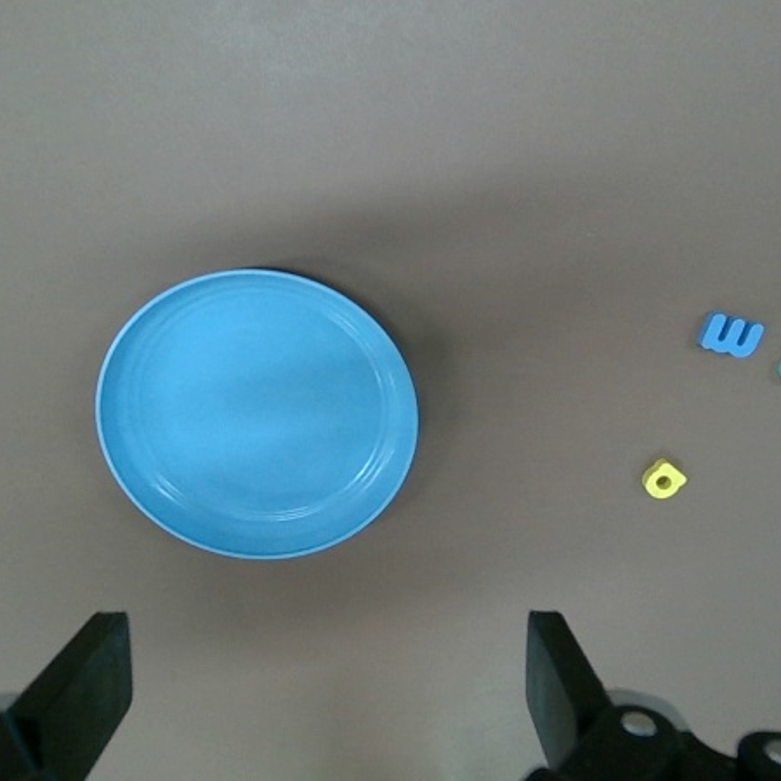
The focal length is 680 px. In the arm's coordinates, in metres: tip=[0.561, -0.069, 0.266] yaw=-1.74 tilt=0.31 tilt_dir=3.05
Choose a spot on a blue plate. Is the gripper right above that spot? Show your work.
Blue plate: at (257, 406)
Where the gripper would land: (343, 311)
Gap right in the picture ≈ -0.057 m
Gap up in the picture ≈ -0.065 m
Picture right, in the arm's axes = (cos(yaw), sin(yaw)) = (cos(-1.74), sin(-1.74)) = (-0.168, -0.986)
Picture up, in the arm's axes = (-sin(yaw), cos(yaw)) = (0.986, -0.168)
Move = gap right · picture right + gap up · picture up = -0.057 · (-0.168, -0.986) + (-0.065) · (0.986, -0.168) = (-0.055, 0.067) m
New position = tip + move = (0.561, -0.069) + (-0.055, 0.067) = (0.506, -0.002) m
Distance to move = √((-0.055)² + 0.067²) = 0.087 m
Lined up (within 0.02 m)? 0.087 ≥ 0.02, so no
